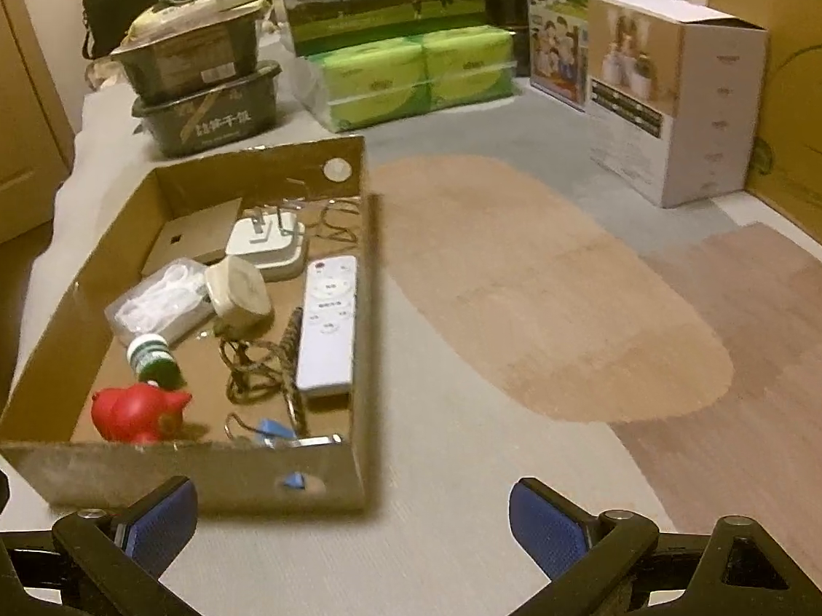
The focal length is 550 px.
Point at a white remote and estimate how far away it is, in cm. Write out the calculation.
Location: (328, 305)
Edge pixels: (302, 325), (354, 327)
Size in the image = sqrt((354 - 302)^2 + (327 - 325)^2) = 52 px
Actual size: about 3.6 cm
Distance from the camera = focal length * actual size / size in the image = 550 * 3.6 / 52 = 38.1 cm
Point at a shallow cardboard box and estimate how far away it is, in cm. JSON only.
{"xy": [54, 413], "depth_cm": 32.5}
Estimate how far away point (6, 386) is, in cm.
117.9
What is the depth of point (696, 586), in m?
0.06
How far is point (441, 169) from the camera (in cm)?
53.5
